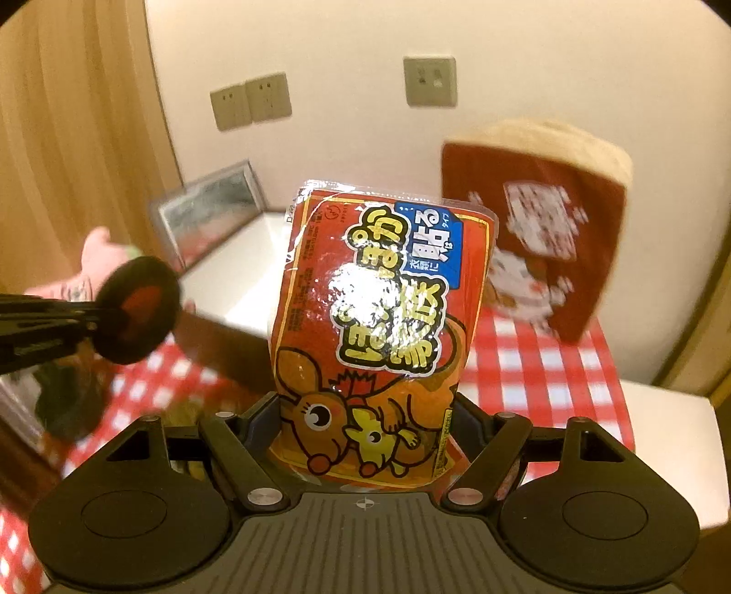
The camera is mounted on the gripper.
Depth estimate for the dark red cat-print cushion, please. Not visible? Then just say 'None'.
33.0 centimeters
